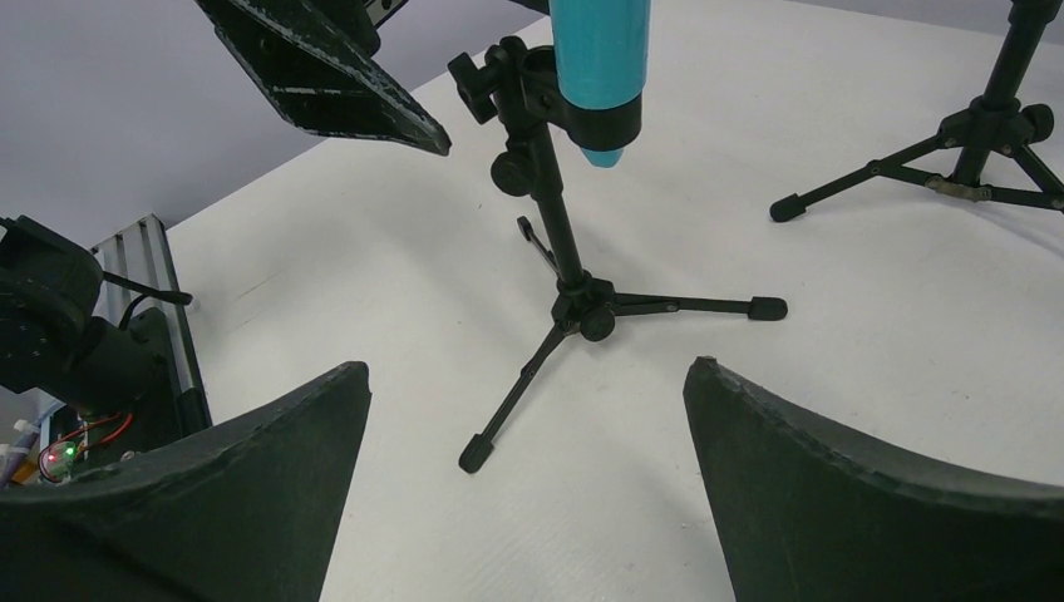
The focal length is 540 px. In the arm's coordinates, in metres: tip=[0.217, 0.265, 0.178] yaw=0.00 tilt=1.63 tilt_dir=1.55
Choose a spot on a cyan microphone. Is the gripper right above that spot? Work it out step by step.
Cyan microphone: at (611, 43)
Where the gripper would land: (622, 562)
Error right in the image ≈ 0.040 m (as if seen from straight overhead; perspective puts the point's pixel left of the landing spot)
Error up in the image ≈ 0.089 m
Image right, in the arm's axes = (cos(yaw), sin(yaw)) = (cos(0.00), sin(0.00)) = (1.000, 0.000)
Image up, in the arm's axes = (-sin(yaw), cos(yaw)) = (0.000, 1.000)
Move = error right × image right + error up × image up = 0.040 × (1.000, 0.000) + 0.089 × (0.000, 1.000) = (0.040, 0.089) m
New position = tip + move = (0.217, 0.265) + (0.040, 0.089) = (0.257, 0.354) m
Length of the move = √(0.040² + 0.089²) = 0.098 m
Lined up (within 0.02 m)? 0.098 ≥ 0.02, so no
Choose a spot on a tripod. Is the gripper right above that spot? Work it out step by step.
Tripod: at (507, 90)
Where the gripper would land: (622, 562)
Error right in the image ≈ -0.004 m
Error up in the image ≈ 0.130 m
Image right, in the arm's axes = (cos(yaw), sin(yaw)) = (cos(0.00), sin(0.00)) = (1.000, 0.000)
Image up, in the arm's axes = (-sin(yaw), cos(yaw)) = (0.000, 1.000)
Move = error right × image right + error up × image up = -0.004 × (1.000, 0.000) + 0.130 × (0.000, 1.000) = (-0.004, 0.130) m
New position = tip + move = (0.217, 0.265) + (-0.004, 0.130) = (0.213, 0.395) m
Length of the move = √((-0.004)² + 0.130²) = 0.130 m
Lined up (within 0.02 m)? 0.130 ≥ 0.02, so no
